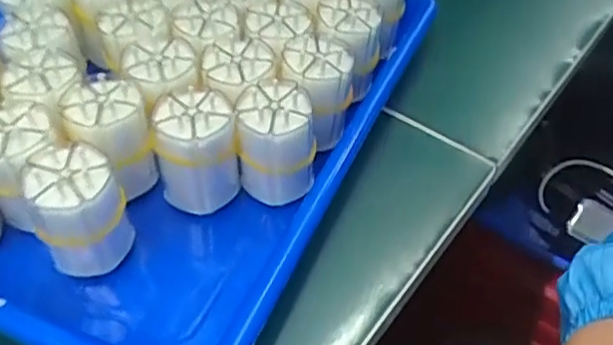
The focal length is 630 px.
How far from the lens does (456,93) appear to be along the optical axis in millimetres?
457

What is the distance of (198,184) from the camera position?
1.046 feet

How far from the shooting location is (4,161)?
28.4 centimetres

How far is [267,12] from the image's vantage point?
36.4cm

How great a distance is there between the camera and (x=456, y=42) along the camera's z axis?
1.181ft

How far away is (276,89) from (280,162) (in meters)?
0.037

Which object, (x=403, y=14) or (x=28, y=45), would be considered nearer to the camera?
(x=28, y=45)

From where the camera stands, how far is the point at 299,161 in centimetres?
31.4

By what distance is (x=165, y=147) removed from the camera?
30.1cm

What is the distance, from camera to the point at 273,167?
31.9 cm

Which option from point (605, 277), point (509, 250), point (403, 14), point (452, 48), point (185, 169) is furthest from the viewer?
point (509, 250)

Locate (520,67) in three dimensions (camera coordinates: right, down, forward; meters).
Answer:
(0.144, -0.071, 0.419)

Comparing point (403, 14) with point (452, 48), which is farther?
point (403, 14)

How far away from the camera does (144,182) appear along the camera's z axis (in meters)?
0.340

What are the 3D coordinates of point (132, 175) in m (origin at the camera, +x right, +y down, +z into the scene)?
(-0.093, 0.002, 0.339)

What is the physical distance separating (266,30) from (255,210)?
0.101 m

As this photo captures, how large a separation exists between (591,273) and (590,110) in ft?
1.392

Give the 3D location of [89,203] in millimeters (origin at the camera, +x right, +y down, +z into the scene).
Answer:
(-93, 13, 270)

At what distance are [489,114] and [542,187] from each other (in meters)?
0.242

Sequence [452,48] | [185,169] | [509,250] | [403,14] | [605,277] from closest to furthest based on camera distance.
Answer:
[605,277] < [185,169] < [452,48] < [403,14] < [509,250]

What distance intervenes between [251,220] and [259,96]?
0.250 feet

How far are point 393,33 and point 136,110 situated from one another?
0.616 ft

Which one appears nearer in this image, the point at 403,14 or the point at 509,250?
the point at 403,14
